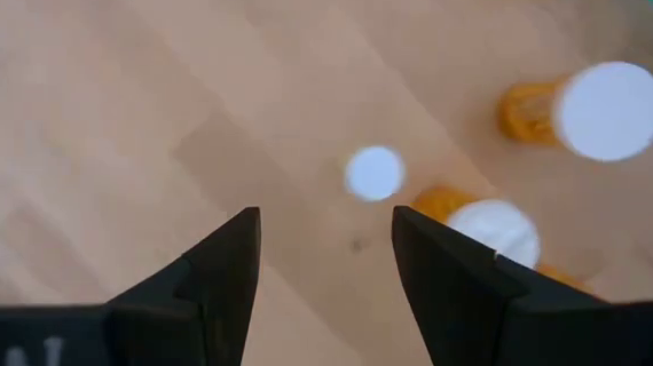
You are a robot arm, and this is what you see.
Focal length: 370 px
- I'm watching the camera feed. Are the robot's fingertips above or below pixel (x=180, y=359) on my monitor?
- Above.
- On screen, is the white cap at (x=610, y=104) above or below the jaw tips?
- Above.
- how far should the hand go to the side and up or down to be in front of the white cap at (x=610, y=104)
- Right: 0.131 meters; up: 0.022 meters.
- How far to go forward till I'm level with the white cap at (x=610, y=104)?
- 0.071 meters.
